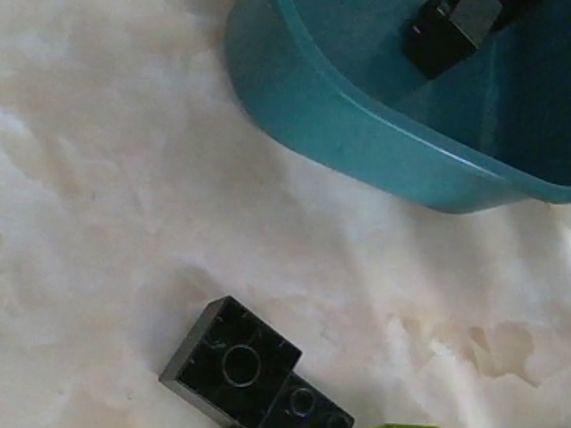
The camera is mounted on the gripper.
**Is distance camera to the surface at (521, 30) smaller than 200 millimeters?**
No.

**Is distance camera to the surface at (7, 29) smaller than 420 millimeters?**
Yes.

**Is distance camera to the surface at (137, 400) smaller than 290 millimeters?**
Yes.

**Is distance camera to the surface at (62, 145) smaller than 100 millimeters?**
No.

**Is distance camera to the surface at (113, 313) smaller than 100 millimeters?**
No.

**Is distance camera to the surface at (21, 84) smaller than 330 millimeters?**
Yes.

